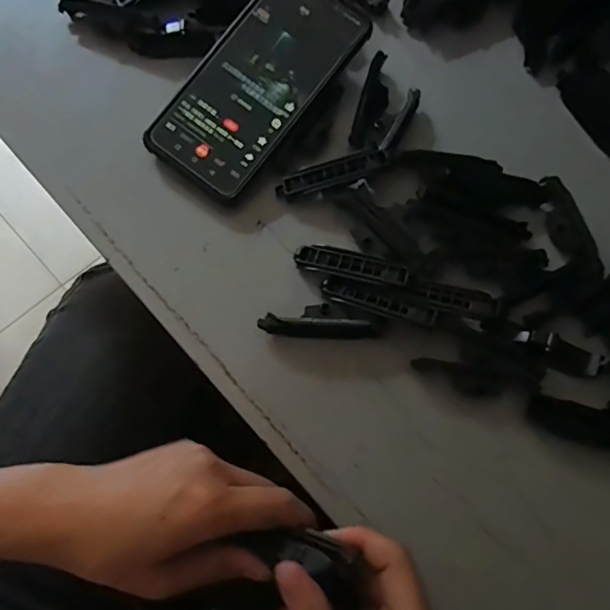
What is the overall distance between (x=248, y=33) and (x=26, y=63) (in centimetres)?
16.9

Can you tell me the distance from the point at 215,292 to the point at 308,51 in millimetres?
182

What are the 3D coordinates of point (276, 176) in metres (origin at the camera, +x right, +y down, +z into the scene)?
(-0.020, -0.090, 0.364)

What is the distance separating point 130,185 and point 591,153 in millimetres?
339

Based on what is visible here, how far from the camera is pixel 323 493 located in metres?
0.31

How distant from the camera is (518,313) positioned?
0.34 meters

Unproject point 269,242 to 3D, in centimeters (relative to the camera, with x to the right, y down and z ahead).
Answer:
(-2.4, -4.3, 35.5)

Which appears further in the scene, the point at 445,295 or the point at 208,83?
the point at 208,83

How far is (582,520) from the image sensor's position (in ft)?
1.00

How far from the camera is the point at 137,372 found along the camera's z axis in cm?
42.8

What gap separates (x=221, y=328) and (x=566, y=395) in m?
0.23

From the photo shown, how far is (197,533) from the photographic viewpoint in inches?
9.44

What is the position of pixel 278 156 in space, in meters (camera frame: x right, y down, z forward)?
(-0.019, -0.103, 0.361)

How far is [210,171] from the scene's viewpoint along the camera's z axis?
1.167 feet

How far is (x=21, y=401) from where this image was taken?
42.1 centimetres

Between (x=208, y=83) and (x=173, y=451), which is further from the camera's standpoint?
(x=208, y=83)

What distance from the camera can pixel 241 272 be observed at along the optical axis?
1.141ft

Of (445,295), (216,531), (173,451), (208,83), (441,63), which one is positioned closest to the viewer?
(216,531)

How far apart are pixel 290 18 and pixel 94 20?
156 mm

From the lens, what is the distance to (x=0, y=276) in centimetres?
104.3

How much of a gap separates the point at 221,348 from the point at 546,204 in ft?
0.82

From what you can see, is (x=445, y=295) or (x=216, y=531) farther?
(x=445, y=295)

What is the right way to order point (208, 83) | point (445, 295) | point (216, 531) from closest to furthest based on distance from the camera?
point (216, 531), point (445, 295), point (208, 83)
